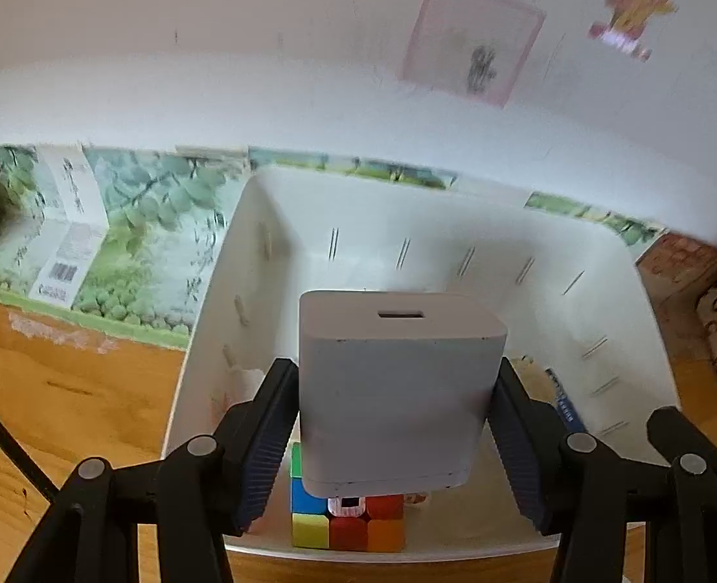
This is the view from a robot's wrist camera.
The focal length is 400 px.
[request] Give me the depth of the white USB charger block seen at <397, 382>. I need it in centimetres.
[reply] ~10 cm
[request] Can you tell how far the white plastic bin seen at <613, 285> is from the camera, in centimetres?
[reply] ~29 cm
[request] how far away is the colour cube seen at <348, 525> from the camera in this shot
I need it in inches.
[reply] ~6 in
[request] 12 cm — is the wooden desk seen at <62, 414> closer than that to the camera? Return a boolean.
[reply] false
